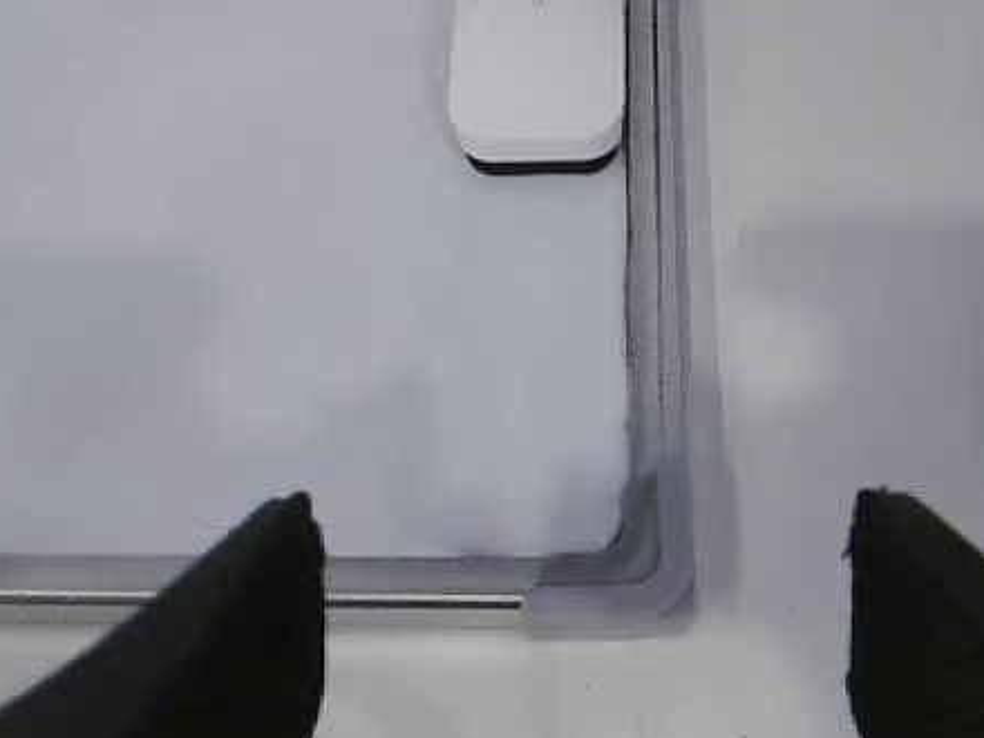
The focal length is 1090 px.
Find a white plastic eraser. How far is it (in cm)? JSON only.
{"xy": [537, 32], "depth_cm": 41.8}
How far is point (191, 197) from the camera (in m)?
0.398
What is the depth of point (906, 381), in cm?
35.3
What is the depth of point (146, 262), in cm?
38.3
